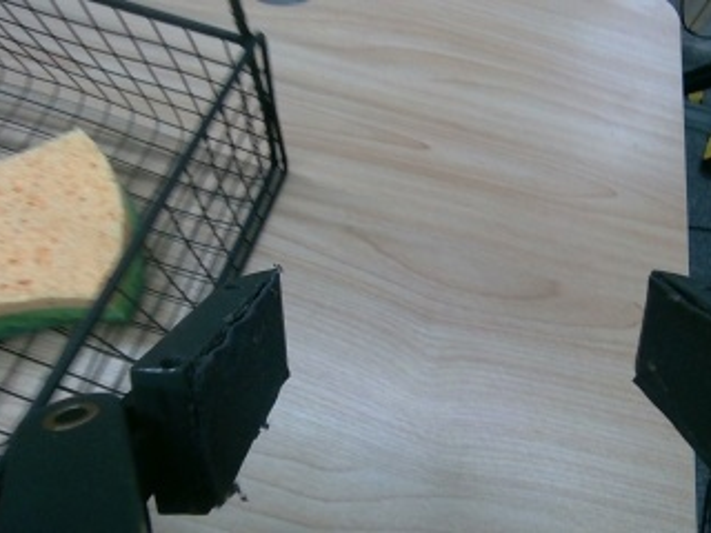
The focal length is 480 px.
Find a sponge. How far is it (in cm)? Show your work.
Location: (29, 234)
Endpoints: (5, 159), (55, 325)
Apparent span = √((55 − 5)² + (325 − 159)²) = 173 px
True span ≈ 6.5 cm
Distance = focal length × true span / apparent span = 480 × 6.5 / 173 = 18.0 cm
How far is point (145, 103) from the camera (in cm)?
23.3
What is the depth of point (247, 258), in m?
0.206
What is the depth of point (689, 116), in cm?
109.6
